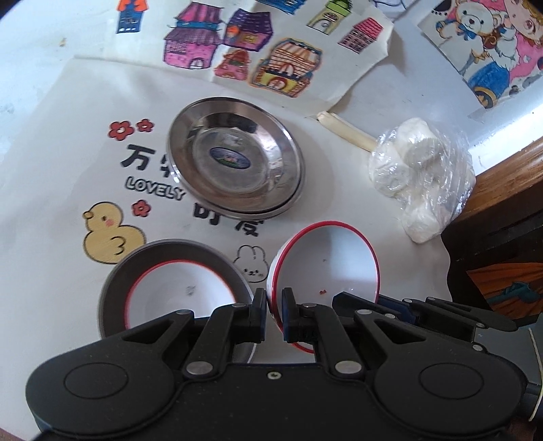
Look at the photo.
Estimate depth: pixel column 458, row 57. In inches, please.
9.4 in or so.

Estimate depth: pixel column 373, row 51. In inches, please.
10.7 in or so.

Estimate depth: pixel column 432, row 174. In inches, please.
13.5 in or so.

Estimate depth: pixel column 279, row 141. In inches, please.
12.3 in or so.

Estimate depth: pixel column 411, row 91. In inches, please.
13.0 in or so.

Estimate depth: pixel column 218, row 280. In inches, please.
7.8 in or so.

